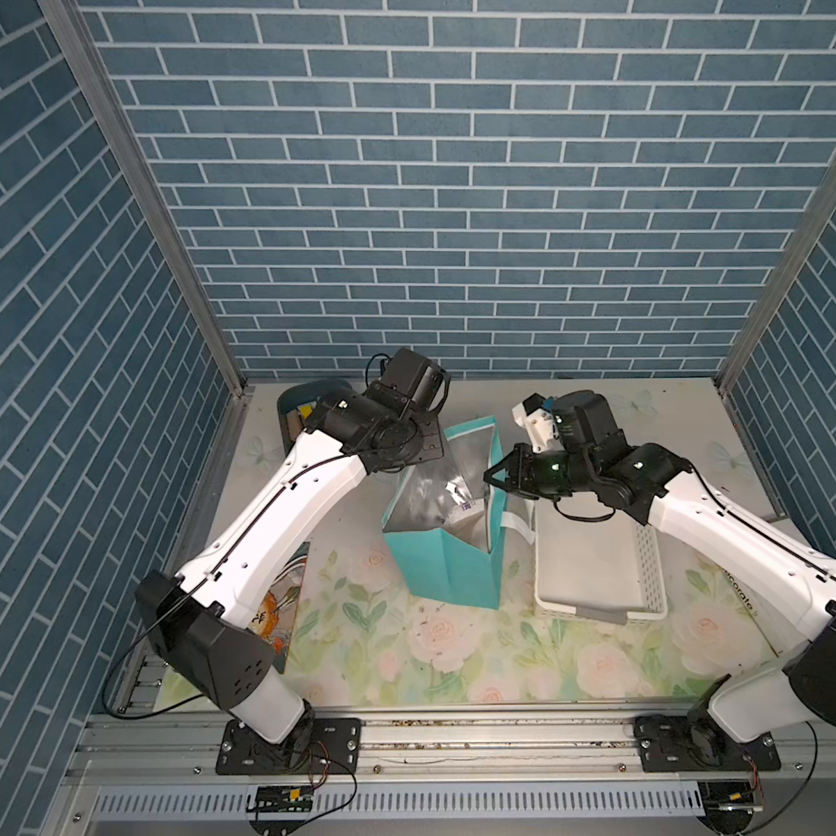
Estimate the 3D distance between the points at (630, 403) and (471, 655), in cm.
67.4
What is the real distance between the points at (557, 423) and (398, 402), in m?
0.198
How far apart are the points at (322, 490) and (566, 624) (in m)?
0.569
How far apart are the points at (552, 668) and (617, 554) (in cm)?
24.1
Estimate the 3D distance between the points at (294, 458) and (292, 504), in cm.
4.6
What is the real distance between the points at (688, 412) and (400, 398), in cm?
87.4
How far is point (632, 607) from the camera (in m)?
0.882
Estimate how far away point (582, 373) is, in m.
1.243
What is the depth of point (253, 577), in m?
0.434
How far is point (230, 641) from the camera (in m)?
0.415
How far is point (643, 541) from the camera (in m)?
0.929
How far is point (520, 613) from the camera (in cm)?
88.4
